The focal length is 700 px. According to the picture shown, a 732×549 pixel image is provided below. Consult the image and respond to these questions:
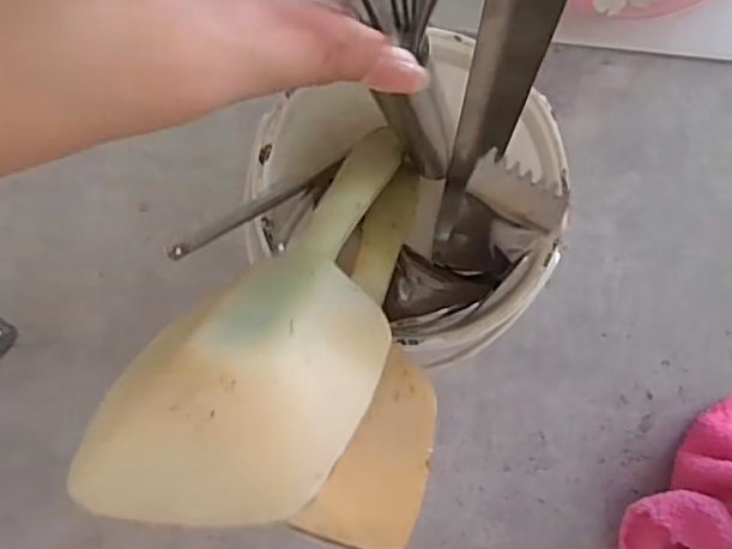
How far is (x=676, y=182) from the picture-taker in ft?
1.280

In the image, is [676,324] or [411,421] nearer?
[411,421]

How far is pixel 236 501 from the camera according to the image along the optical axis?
0.129 m

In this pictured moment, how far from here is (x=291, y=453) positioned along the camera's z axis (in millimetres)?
136

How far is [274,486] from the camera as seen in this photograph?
0.131 meters

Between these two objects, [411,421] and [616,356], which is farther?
[616,356]

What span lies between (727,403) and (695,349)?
0.118 feet

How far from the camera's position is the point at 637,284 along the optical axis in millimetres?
388

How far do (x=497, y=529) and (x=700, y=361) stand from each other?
0.501 feet

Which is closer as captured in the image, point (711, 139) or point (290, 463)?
point (290, 463)

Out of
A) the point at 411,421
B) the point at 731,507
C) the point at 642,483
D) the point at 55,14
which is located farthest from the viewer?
the point at 642,483

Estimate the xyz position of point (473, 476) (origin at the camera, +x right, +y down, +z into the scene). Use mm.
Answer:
(62, 115, 387)

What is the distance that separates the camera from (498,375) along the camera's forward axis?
1.276 feet

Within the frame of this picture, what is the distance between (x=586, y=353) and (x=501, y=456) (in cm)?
7.6

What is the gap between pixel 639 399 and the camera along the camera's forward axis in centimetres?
38.7

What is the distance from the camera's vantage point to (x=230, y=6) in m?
0.128

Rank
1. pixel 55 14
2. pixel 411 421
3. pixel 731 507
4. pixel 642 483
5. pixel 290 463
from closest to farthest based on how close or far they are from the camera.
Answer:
pixel 55 14 → pixel 290 463 → pixel 411 421 → pixel 731 507 → pixel 642 483

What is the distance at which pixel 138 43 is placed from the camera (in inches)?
4.70

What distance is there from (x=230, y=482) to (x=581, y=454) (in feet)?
0.992

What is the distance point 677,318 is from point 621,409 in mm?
62

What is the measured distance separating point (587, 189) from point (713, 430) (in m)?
0.153

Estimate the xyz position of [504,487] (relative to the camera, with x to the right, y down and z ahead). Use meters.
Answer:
(0.080, 0.122, 0.388)

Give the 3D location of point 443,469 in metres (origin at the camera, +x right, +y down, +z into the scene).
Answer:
(0.045, 0.111, 0.387)
